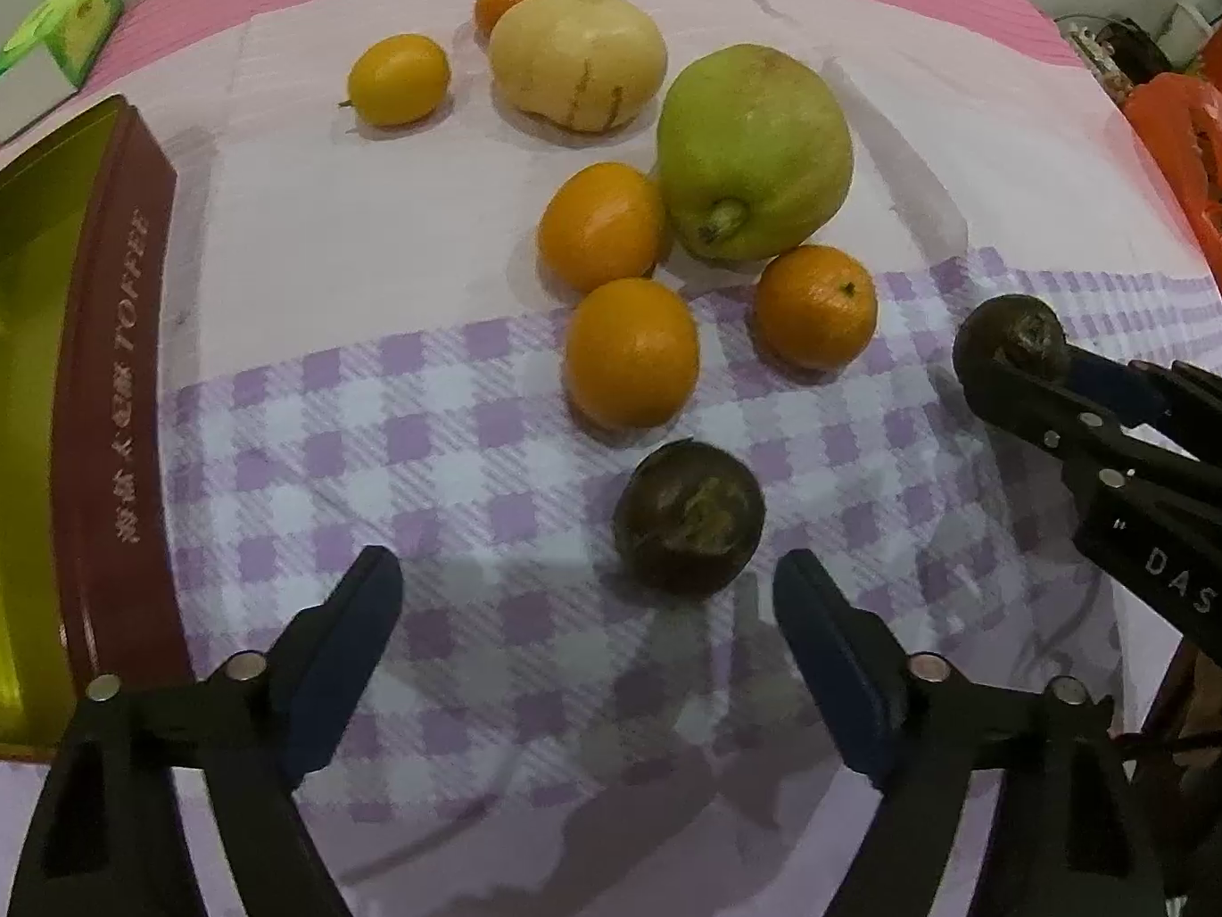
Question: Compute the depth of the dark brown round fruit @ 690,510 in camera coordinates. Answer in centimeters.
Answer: 12.1 centimeters.

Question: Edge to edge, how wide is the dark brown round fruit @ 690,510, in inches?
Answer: 1.3 inches.

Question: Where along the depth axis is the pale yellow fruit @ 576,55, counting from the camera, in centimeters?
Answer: 15.3 centimeters.

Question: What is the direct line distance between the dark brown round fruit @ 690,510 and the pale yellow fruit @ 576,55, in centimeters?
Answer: 14.5 centimeters.

